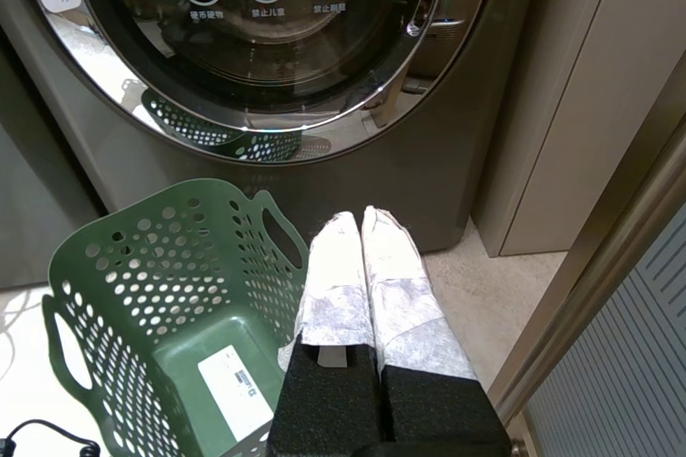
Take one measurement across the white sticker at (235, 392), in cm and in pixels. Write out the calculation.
True size ≈ 6.7 cm
Opposite edges: (216, 403), (253, 382)
Size in pixels = √((253 − 216)² + (403 − 382)²) = 43 px
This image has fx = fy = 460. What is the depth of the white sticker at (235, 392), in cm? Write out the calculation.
Distance from the camera = focal length × true size / size in pixels = 460 × 6.7 / 43 = 71.7 cm
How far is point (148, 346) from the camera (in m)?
0.77
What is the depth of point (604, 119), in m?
0.64
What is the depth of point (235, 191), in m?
0.64
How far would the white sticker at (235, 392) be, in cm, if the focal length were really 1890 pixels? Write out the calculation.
Distance from the camera = focal length × true size / size in pixels = 1890 × 6.7 / 43 = 294.5 cm
